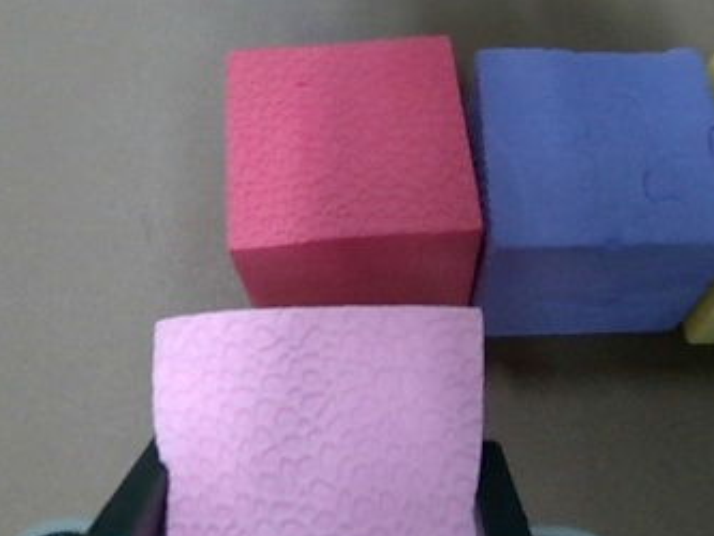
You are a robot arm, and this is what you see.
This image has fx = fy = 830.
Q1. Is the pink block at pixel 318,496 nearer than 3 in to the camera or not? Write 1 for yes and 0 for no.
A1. 0

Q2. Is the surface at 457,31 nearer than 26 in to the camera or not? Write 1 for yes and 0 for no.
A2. 1

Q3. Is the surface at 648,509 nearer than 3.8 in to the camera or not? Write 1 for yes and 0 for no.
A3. 0

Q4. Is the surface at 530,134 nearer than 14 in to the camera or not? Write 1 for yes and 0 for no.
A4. 1

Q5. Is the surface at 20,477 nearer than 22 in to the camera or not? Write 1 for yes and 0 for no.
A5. 1

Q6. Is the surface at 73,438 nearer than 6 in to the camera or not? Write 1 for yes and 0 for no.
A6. 0

